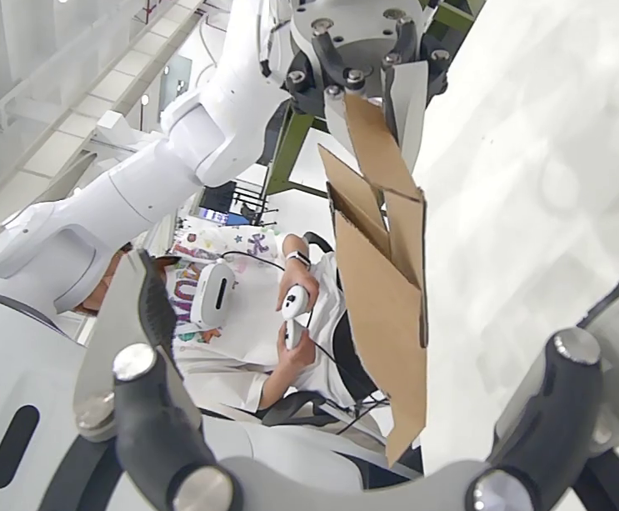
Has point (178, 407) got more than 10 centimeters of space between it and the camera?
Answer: no
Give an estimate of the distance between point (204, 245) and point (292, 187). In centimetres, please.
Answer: 29.5
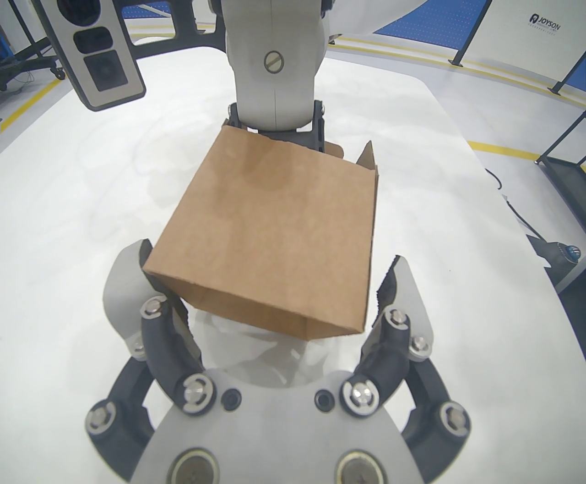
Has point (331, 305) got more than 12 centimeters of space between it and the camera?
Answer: no
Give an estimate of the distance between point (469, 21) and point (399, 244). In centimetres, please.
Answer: 343.2
